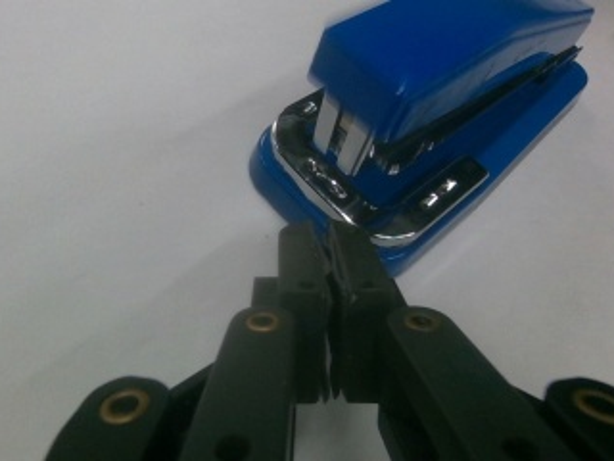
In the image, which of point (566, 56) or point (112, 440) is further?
point (566, 56)

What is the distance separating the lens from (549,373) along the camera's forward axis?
11.4cm

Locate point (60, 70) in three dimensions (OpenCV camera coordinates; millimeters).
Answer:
(-84, -55, 134)

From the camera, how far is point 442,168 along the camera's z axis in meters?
0.124

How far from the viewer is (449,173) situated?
0.399 feet

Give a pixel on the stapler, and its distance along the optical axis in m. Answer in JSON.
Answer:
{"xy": [436, 106], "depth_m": 0.089}

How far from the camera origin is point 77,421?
0.163 feet

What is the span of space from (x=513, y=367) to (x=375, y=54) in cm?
8.7

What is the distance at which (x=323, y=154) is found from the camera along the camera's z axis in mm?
114

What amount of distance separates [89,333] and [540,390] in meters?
0.114

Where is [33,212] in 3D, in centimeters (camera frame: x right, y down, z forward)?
(-7.5, -0.5, 10.8)

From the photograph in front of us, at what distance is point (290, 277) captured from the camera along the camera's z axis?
0.076 m

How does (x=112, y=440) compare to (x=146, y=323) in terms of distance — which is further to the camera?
(x=146, y=323)

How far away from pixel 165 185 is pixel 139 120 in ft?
0.089

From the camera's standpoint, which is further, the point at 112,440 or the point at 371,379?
the point at 371,379

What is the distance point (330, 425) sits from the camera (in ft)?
0.319

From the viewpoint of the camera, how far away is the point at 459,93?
94 millimetres
